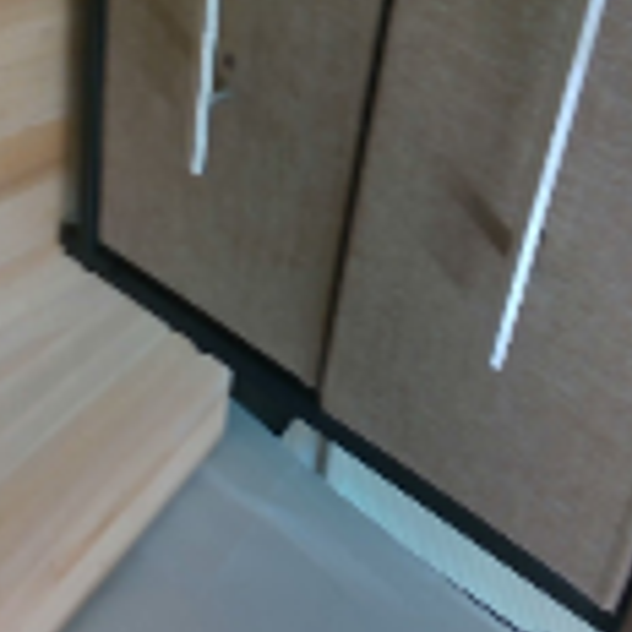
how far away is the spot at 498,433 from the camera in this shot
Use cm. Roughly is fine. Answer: 42 cm
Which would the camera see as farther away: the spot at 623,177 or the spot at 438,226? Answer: the spot at 438,226
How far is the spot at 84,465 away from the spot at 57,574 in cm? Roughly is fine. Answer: 9 cm
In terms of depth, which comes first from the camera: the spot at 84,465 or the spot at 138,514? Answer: the spot at 84,465
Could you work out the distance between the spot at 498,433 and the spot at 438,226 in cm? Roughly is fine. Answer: 10 cm
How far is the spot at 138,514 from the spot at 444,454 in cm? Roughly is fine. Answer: 48 cm
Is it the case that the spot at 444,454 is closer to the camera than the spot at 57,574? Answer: yes
